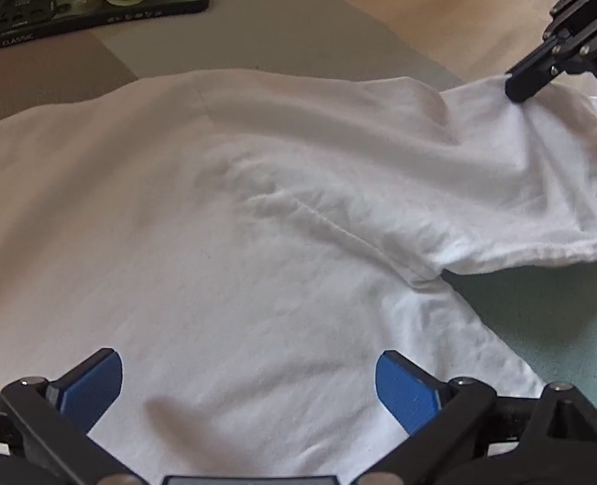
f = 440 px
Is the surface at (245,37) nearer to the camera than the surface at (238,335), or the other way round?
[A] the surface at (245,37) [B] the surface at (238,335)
B
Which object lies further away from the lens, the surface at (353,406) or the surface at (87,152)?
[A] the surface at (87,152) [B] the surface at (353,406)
A
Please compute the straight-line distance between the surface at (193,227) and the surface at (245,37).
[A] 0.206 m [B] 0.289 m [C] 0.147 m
C
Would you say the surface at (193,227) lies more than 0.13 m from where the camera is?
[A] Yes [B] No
A
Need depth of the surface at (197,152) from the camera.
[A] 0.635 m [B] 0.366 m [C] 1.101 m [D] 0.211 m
D
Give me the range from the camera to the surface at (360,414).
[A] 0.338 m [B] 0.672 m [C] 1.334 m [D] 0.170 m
D
